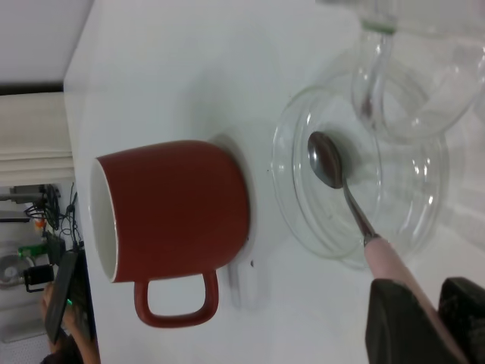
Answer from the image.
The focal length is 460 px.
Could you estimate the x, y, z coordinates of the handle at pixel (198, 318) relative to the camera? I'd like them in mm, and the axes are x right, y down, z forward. [-27, 90, 314]
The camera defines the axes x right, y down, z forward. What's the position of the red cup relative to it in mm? [-41, 11, 270]
